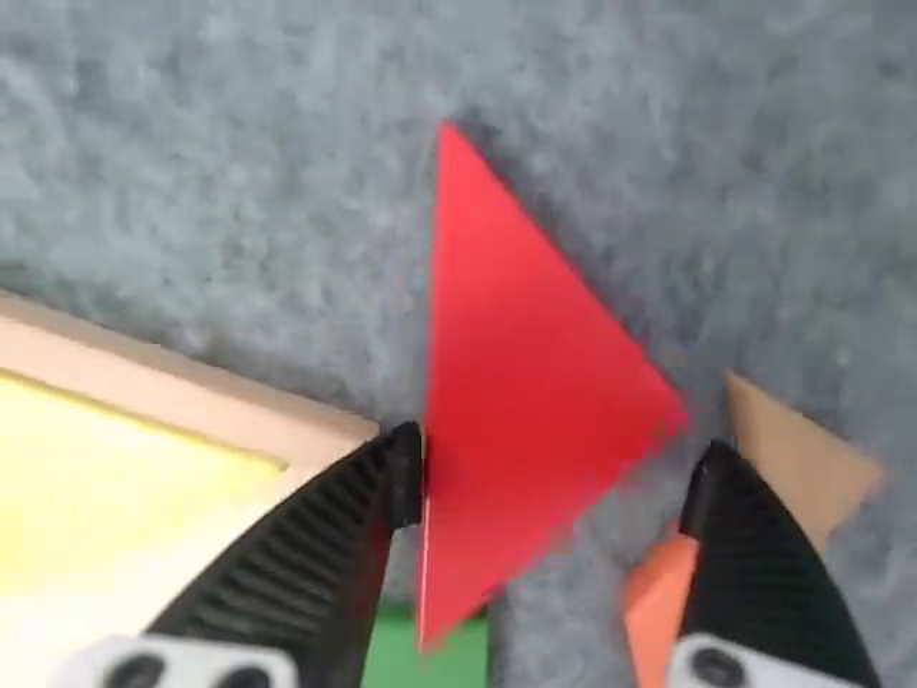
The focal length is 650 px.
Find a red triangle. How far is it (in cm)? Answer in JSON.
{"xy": [522, 359], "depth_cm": 11.4}
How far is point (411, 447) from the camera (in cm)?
11.3
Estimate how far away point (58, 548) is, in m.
0.13
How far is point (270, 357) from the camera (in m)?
0.12
